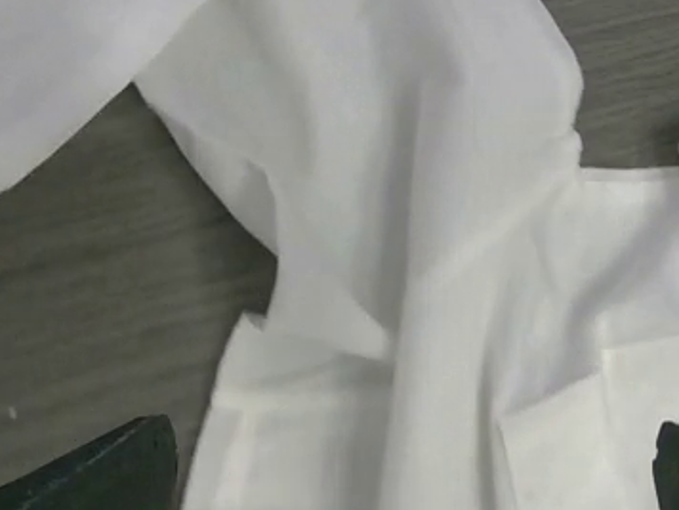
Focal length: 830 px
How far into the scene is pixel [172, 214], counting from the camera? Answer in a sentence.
Its depth is about 27.2 cm.
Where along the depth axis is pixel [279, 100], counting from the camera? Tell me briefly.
Somewhere near 27.6 cm.
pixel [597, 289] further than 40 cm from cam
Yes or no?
No.
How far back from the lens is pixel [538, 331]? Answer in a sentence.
That's 28.5 cm.
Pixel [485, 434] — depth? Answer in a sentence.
The camera is 27.5 cm from pixel [485, 434].
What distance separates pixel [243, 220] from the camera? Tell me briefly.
Roughly 27.2 cm from the viewpoint.
